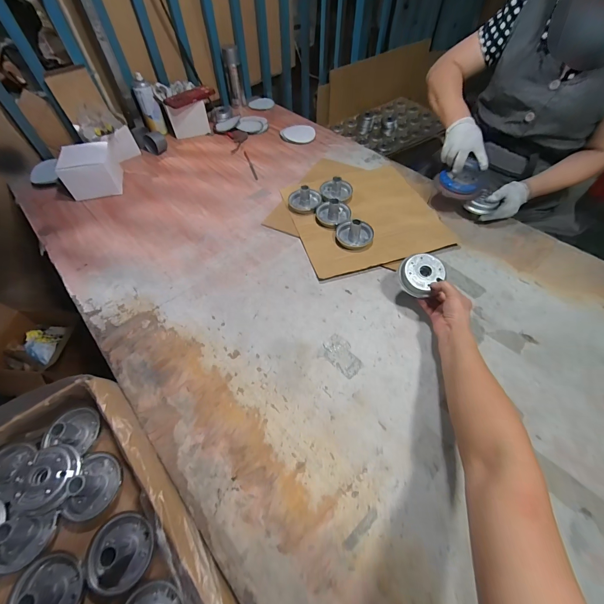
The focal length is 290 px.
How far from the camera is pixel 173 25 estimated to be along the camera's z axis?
1.047m

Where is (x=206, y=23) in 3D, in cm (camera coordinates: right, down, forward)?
(-36.8, -107.4, 110.5)

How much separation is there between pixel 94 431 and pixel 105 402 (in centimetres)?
10.0

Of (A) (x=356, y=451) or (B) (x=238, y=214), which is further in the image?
(B) (x=238, y=214)

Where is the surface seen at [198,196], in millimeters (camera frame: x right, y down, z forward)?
(-316, -322, 877)

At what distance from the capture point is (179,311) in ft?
2.045

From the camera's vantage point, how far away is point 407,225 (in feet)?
2.608

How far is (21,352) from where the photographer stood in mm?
1085

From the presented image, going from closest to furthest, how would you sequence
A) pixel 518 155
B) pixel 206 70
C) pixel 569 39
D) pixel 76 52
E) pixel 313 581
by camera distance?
pixel 313 581 → pixel 569 39 → pixel 518 155 → pixel 76 52 → pixel 206 70

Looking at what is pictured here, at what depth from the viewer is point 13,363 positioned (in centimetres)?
106.6

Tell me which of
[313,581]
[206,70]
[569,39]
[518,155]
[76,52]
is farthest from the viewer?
[206,70]

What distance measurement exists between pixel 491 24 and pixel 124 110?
1.195 m

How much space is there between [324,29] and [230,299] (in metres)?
1.639

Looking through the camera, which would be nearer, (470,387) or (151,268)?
(470,387)

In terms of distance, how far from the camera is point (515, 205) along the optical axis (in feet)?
2.509

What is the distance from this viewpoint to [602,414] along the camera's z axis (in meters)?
0.504

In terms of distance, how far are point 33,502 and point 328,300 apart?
582 millimetres

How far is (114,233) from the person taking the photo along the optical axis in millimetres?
774

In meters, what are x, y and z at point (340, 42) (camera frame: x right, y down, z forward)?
(0.214, -1.450, 1.605)

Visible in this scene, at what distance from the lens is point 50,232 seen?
78.0cm

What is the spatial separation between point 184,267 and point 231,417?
384 millimetres

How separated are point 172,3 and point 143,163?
1.908 feet

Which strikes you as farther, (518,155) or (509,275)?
(518,155)
